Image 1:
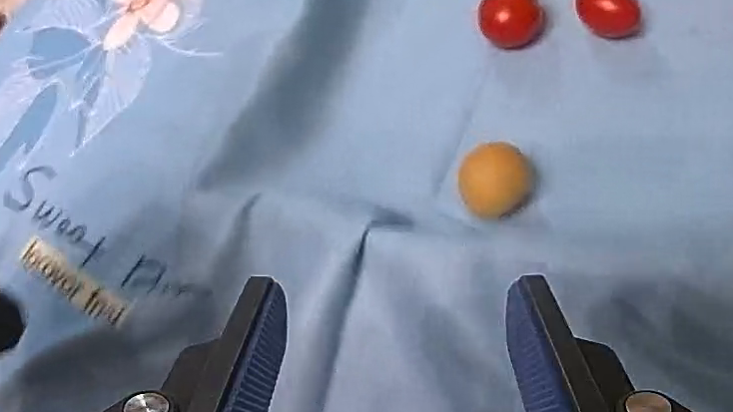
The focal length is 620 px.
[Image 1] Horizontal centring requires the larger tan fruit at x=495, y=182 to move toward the left.
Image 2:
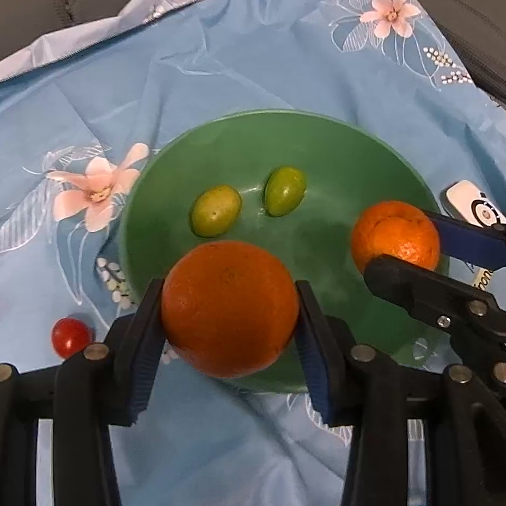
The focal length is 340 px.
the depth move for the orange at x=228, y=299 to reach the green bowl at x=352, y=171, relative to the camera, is farther
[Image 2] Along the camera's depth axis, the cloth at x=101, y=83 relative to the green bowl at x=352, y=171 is farther.
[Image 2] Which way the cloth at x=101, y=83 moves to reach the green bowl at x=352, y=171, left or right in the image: right.
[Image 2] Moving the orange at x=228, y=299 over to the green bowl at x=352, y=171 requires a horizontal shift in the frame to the right.
